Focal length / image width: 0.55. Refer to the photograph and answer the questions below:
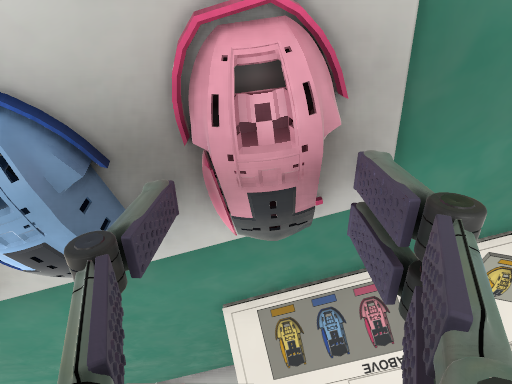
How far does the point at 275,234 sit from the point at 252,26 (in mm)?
107

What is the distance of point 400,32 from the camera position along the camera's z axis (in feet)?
0.417

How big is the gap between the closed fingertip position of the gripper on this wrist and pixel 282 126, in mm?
37

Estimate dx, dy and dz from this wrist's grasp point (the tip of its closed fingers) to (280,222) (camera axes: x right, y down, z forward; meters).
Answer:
(0.009, 0.008, 0.020)

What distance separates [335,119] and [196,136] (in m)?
0.062

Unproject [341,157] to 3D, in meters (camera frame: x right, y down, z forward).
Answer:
(0.052, -0.021, 0.175)

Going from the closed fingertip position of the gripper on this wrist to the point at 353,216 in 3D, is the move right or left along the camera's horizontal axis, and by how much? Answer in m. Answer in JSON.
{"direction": "right", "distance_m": 0.043}

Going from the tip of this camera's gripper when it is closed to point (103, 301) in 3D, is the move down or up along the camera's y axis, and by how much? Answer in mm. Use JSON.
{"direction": "down", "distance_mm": 19}

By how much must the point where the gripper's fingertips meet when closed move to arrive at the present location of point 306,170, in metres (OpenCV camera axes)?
(0.018, -0.017, -0.006)

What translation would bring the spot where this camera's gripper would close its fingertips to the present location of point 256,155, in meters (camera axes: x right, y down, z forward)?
(-0.003, -0.022, -0.013)

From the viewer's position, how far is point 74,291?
0.080 m

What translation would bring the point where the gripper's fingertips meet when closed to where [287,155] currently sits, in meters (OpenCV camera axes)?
(0.009, -0.022, -0.013)

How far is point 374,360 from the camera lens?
28.9cm

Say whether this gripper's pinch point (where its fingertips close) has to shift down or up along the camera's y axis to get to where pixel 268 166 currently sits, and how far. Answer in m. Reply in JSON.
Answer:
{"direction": "up", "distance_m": 0.018}

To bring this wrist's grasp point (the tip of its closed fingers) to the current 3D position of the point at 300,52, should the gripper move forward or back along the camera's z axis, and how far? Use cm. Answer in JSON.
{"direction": "back", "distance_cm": 2.1}

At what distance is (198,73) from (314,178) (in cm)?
6.6

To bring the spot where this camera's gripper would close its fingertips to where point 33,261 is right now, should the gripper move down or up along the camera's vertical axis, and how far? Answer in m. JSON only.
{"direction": "down", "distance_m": 0.027}

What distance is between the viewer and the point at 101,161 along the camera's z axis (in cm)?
14.6

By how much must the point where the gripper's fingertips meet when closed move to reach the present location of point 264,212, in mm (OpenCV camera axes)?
(0, 3, 9)

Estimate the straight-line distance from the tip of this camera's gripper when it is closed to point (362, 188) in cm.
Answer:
4.4
